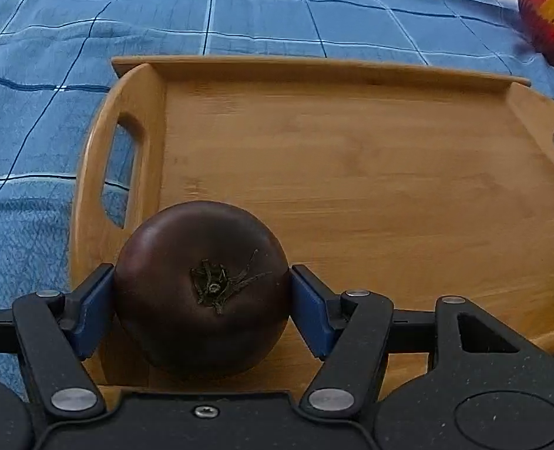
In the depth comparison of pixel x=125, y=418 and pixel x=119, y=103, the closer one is pixel x=125, y=418.
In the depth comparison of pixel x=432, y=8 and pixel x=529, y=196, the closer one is pixel x=529, y=196.
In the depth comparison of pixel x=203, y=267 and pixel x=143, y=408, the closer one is pixel x=143, y=408.
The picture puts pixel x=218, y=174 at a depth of 0.252m.
